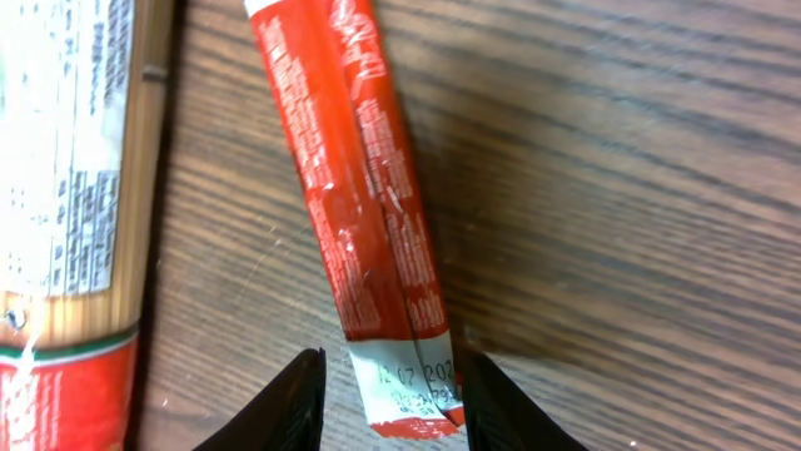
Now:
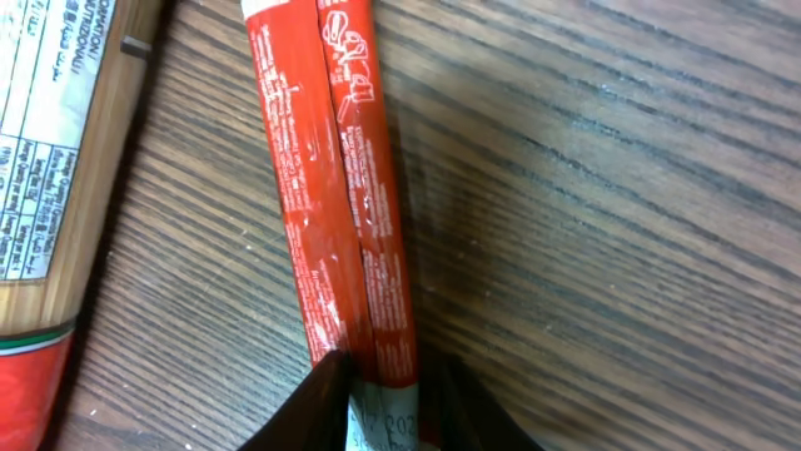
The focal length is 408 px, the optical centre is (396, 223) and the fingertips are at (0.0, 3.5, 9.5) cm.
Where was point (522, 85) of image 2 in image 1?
[511, 59]
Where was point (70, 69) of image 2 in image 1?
[103, 104]
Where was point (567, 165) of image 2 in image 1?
[562, 130]
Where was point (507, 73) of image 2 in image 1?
[495, 49]
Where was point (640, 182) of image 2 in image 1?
[634, 136]
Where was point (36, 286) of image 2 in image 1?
[103, 296]
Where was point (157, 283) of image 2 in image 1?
[202, 284]
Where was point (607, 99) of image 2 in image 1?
[594, 60]
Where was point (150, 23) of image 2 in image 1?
[164, 50]
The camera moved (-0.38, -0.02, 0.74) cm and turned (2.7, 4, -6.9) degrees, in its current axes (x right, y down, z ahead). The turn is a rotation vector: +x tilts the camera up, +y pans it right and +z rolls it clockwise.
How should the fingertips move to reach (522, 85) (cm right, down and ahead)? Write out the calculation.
In image 1: (511, 59)
Lens distortion: small
With the camera's turn undone = (511, 59) rotated by (-2.7, -4, 6.9) degrees = (496, 96)
Shift in x = 496 - 522 = -26 px
Pixels from centre = 496 - 396 = 100 px
Depth = (focal length * move right - pixels from centre * move ahead) / shift = (408 * (-0.38) - 100 * 0.74) / (-26) = (-155.04 - 74) / (-26) = -229.04 / (-26) = 8.8 cm
Right of the camera = (x - centre x) * depth / focal length = (522 - 396) * 8.8 / 408 = 2.7 cm
Down from the camera = (y - centre y) * depth / focal length = (85 - 223) * 8.8 / 408 = -3.0 cm
From the fingertips = (right, down, depth) - fingertips = (2.7, -3.0, 8.8) - (0.0, 3.5, 9.5) = (2.7, -6.5, -0.7) cm
Between the fingers? no
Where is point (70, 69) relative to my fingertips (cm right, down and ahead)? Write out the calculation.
In image 1: (103, 104)
Lens distortion: small, but the shift is too small to rely on once the turn is undone
Estimated depth: about 8.3 cm
Right of the camera = (x - centre x) * depth / focal length = (70 - 396) * 8.3 / 408 = -6.6 cm
Down from the camera = (y - centre y) * depth / focal length = (69 - 223) * 8.3 / 408 = -3.1 cm
From the fingertips = (right, down, depth) - fingertips = (-6.6, -3.1, 8.3) - (0.0, 3.5, 9.5) = (-6.6, -6.6, -1.2) cm
Between the fingers? no
